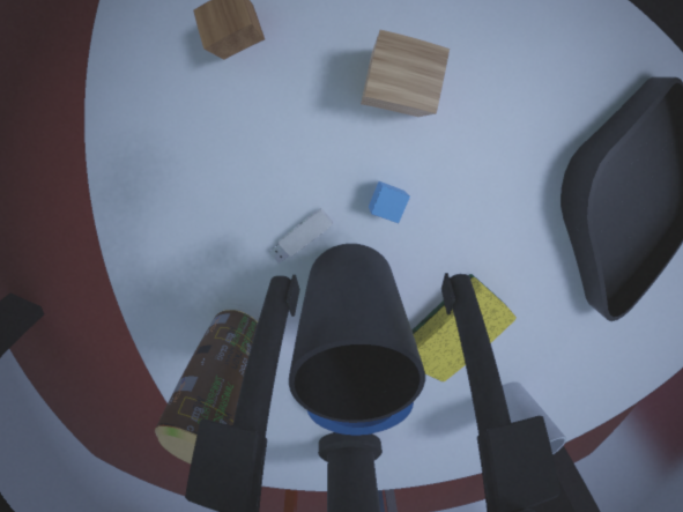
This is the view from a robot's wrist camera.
Is the sponge at <444, 334> nearer the camera than the cube at <405, 74>, or is it the reverse?
1: the cube
2: the sponge
1

Looking at this photo, what's the depth of the can at <208, 383>?
1: 0.288 m
2: 0.162 m
2

For this image, is the plug at <302, 235> less than 0.1 m away from the camera?
1: Yes
2: No
2

